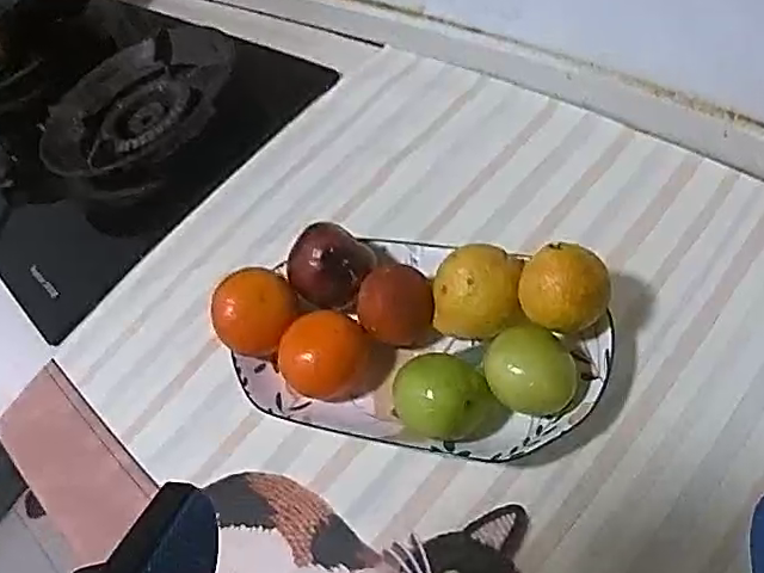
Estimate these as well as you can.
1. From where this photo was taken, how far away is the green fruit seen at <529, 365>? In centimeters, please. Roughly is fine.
Around 44 centimeters.
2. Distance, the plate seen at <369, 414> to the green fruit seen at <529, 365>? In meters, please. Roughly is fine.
0.12 meters
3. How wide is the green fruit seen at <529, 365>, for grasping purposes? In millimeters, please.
Approximately 60 millimeters.
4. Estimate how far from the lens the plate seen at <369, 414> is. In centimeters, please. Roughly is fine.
I'd estimate 49 centimeters.
